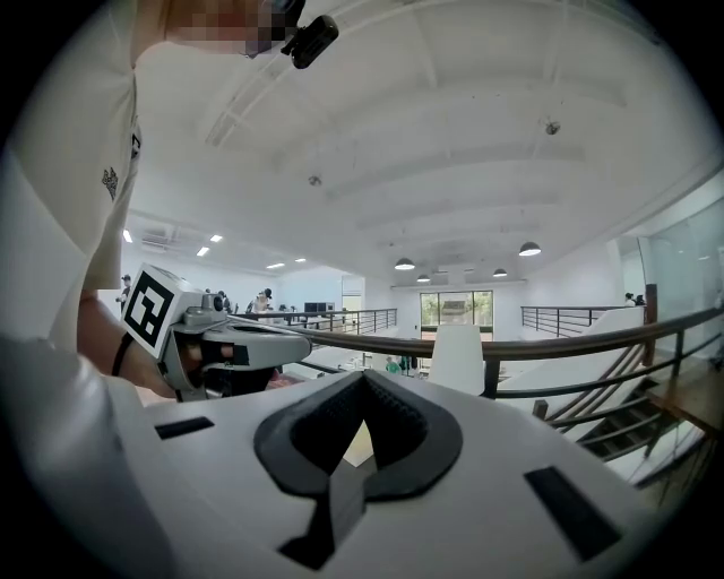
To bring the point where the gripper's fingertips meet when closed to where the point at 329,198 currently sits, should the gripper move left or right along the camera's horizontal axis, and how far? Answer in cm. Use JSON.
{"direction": "left", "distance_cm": 81.7}

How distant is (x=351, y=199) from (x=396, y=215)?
52.12 inches

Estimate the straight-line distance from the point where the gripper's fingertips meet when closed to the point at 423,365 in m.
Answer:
8.86

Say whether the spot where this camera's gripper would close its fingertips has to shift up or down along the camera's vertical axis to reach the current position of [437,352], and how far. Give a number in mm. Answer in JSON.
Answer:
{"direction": "down", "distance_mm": 127}

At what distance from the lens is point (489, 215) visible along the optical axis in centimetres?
382.6

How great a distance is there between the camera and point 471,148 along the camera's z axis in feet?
7.16

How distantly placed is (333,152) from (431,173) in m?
1.96

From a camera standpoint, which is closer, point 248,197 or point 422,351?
point 422,351

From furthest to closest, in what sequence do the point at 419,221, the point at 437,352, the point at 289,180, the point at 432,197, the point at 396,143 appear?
the point at 419,221 > the point at 432,197 > the point at 289,180 > the point at 396,143 > the point at 437,352

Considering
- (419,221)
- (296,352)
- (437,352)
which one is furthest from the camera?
(419,221)

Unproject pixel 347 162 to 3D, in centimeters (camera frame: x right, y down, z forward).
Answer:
(-29.1, -234.0, 274.2)

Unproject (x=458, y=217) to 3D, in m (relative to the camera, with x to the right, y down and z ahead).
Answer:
(2.631, -1.949, 4.165)

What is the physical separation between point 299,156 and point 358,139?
3.444ft

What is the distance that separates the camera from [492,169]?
8.143 ft

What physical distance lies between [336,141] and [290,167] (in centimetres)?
101.4

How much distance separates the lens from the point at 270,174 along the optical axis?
2685mm

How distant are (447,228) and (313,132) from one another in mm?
4352

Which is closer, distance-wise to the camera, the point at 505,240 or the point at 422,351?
the point at 422,351

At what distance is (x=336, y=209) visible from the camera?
14.212ft

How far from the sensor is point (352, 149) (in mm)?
2455

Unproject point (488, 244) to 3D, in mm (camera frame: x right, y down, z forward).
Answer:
(4413, -1534, 5165)

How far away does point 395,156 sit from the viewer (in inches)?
102.86

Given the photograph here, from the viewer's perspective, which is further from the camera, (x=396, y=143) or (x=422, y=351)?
(x=396, y=143)

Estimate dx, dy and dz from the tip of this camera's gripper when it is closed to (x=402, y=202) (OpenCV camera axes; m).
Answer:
(0.980, -2.199, 3.873)

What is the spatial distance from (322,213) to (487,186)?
13.181 ft

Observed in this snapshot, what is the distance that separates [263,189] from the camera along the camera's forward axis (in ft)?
9.70

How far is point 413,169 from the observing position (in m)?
2.89
